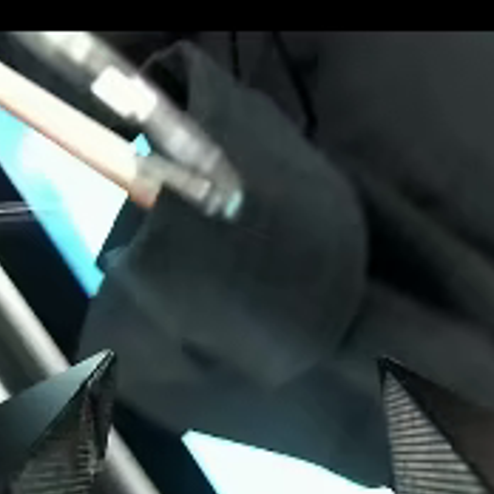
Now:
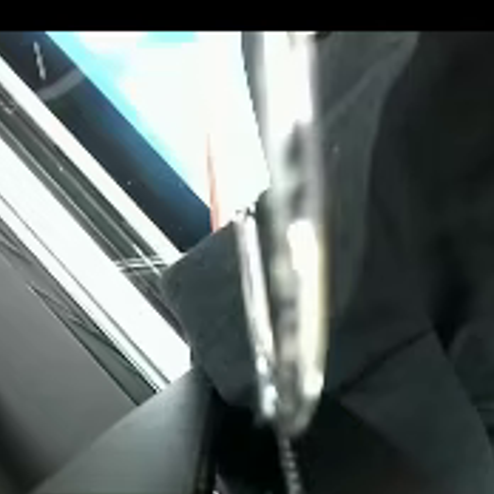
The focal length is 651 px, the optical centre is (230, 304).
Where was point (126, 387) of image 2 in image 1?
out of view
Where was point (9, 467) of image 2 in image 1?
out of view
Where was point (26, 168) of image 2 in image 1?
out of view
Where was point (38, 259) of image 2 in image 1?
out of view
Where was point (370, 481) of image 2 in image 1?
on the gripper
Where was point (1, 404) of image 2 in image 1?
out of view
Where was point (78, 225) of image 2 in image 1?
out of view
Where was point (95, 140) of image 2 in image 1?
out of view
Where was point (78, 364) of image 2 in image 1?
out of view
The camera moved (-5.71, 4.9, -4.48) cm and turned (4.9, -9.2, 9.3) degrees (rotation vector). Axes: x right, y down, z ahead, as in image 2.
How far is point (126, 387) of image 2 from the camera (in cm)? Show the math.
In image 1: out of view, so can't triangulate
Estimated depth ≈ 48.8 cm
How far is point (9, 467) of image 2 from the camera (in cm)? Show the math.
In image 1: out of view, so can't triangulate
Estimated depth ≈ 52.1 cm
